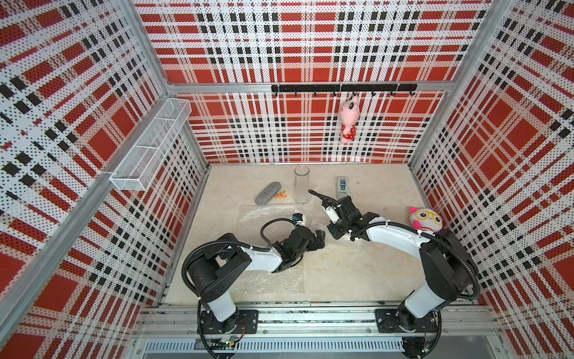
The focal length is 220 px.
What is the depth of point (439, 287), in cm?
47.0
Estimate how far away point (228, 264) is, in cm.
51.5
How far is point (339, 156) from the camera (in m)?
1.28
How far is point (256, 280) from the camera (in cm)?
83.7
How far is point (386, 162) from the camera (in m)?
1.26
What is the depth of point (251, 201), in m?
1.08
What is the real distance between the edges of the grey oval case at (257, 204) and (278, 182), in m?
0.16
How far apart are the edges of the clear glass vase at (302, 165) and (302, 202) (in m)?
0.21
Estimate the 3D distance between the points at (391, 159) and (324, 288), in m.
0.82
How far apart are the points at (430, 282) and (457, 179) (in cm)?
63.0
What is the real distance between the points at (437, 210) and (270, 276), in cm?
84.3
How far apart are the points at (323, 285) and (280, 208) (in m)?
0.38
